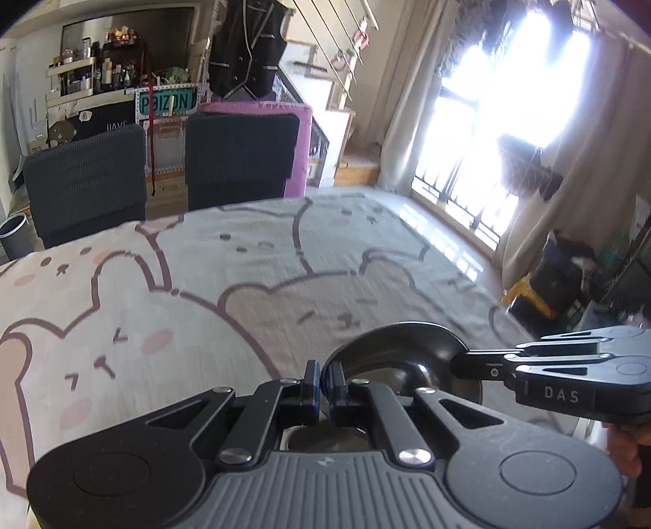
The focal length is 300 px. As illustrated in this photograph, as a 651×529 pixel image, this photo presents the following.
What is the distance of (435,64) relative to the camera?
1.95 meters

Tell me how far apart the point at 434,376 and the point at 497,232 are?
2.56m

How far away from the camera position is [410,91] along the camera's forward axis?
2.23m

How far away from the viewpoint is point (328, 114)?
2.03 m

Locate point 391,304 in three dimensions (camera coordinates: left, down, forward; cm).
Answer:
(-10.4, 1.2, 46.7)

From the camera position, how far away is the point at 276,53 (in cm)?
141.5

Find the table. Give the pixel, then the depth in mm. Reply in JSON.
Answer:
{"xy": [252, 261], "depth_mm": 474}

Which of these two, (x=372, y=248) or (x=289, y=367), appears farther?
(x=372, y=248)

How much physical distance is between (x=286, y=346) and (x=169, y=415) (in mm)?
300

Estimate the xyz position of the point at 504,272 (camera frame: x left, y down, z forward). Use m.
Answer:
(-1.373, -0.188, 2.021)

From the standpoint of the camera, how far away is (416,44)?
6.657 ft

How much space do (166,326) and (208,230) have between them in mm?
222

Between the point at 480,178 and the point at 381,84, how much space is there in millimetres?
1363

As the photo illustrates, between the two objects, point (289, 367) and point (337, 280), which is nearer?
point (289, 367)

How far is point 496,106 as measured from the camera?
1.85 meters

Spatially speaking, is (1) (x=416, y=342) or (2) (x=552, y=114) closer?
(1) (x=416, y=342)

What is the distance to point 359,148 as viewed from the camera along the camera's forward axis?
2871 mm

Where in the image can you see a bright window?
(505, 98)

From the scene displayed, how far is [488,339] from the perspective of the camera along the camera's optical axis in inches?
18.02
